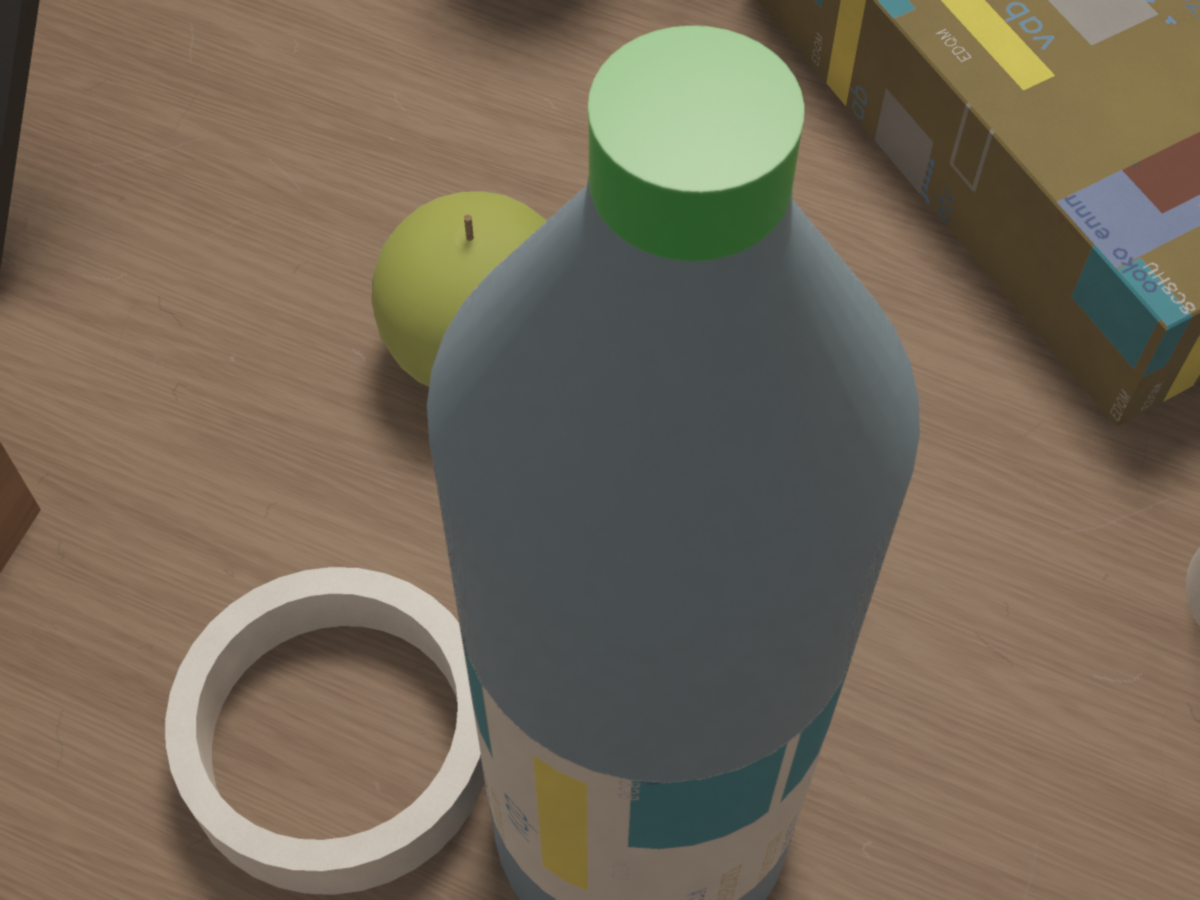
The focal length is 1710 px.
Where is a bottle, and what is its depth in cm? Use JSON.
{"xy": [667, 489], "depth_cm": 27.0}
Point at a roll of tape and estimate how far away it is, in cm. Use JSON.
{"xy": [260, 634], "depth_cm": 52.1}
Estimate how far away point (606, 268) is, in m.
0.254
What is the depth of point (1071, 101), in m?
0.568
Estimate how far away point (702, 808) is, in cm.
36.9
